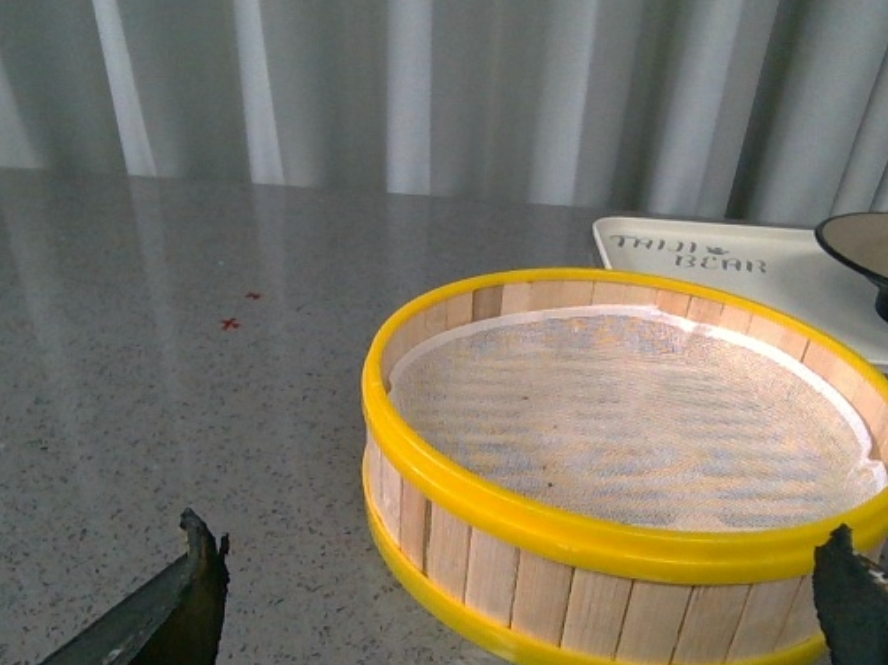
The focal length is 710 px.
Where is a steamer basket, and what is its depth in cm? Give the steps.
Location: (589, 602)
Opposite edges: (367, 421), (882, 542)
Apparent span = sqrt((882 - 367)^2 + (542 - 421)^2) = 529 px
Real span: about 17.5 cm
Distance = focal length * real span / apparent span = 710 * 17.5 / 529 = 23.5 cm
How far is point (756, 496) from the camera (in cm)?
28.3
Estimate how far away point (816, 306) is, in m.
0.54
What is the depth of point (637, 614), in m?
0.22
